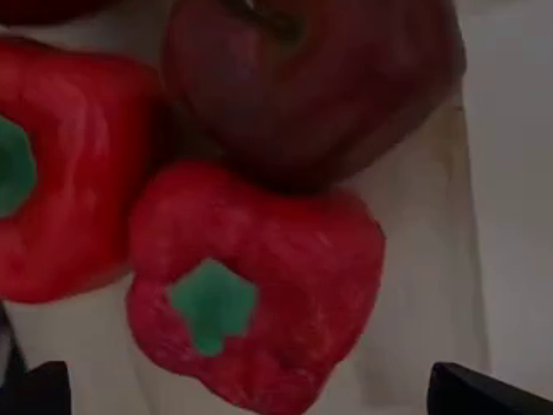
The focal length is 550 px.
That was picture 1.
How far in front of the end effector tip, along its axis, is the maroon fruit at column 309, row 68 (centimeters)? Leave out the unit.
1.6
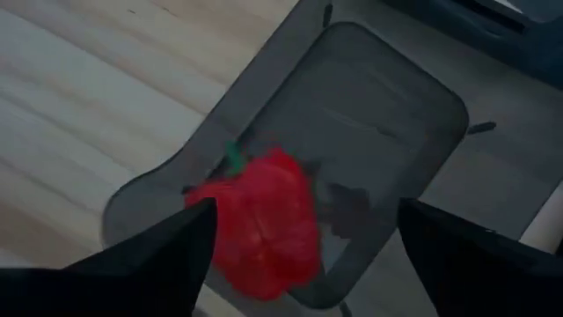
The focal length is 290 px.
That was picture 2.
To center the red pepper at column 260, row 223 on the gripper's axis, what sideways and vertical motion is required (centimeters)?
left by 2.1, down by 1.6
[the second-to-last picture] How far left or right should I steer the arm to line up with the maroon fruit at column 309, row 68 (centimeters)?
right by 1.0
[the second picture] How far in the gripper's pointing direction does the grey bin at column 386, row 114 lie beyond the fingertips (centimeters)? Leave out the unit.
9.7
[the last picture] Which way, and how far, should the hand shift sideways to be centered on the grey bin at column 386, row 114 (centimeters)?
right by 5.9
